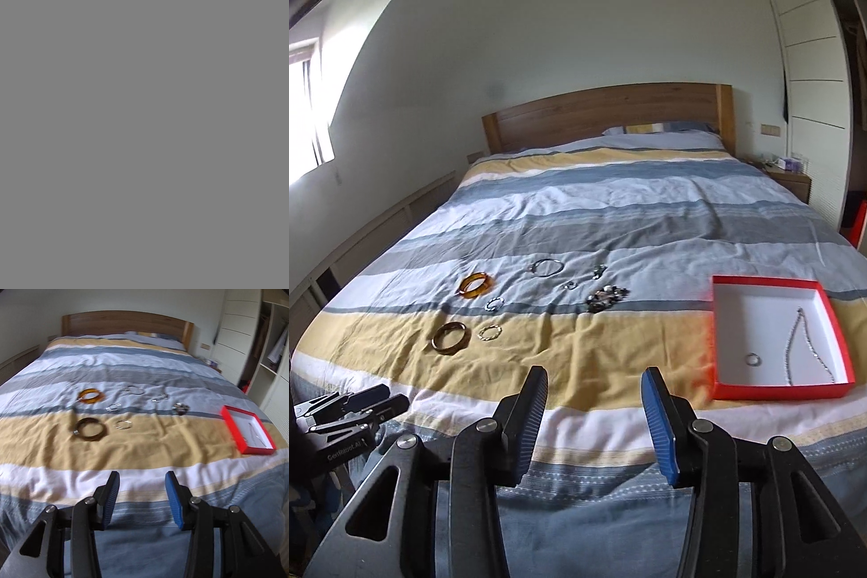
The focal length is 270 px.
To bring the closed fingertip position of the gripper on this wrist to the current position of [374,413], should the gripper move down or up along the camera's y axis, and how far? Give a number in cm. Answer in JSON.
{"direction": "down", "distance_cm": 6.1}

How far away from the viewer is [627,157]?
137.9 centimetres

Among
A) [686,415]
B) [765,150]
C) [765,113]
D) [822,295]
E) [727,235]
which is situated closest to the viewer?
[686,415]

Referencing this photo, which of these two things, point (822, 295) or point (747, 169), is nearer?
point (822, 295)

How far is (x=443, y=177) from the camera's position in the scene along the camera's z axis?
2.05m

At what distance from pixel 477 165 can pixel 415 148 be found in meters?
0.65

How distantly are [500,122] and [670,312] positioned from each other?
209.6 centimetres

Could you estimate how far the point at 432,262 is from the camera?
2.441 ft

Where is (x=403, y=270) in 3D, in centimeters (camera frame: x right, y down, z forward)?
(-55.8, -6.4, 74.7)

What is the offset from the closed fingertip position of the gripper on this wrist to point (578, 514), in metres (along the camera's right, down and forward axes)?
(-0.012, 0.185, 0.083)

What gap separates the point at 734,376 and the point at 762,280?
0.590ft

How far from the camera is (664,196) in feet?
2.67

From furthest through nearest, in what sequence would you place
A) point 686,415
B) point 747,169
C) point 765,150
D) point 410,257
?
point 765,150
point 747,169
point 410,257
point 686,415

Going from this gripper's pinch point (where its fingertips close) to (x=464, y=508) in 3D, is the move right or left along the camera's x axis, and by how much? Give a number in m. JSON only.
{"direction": "left", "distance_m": 0.035}

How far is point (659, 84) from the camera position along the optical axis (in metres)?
1.44

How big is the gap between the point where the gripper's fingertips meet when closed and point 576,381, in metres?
0.23

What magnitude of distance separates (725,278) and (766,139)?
1.97m

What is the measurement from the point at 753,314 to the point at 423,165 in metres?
2.35

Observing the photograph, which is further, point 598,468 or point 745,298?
point 745,298

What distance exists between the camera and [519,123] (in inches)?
71.03

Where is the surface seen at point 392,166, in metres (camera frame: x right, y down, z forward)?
(-1.334, -0.886, 1.495)

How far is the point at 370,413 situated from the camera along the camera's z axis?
6.56 inches

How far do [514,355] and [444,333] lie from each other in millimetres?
180

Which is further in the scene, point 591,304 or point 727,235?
point 727,235

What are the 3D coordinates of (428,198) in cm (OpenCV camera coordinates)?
(-121.7, -74.1, 191.5)

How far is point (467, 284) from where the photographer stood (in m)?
0.60

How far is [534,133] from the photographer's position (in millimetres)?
1829
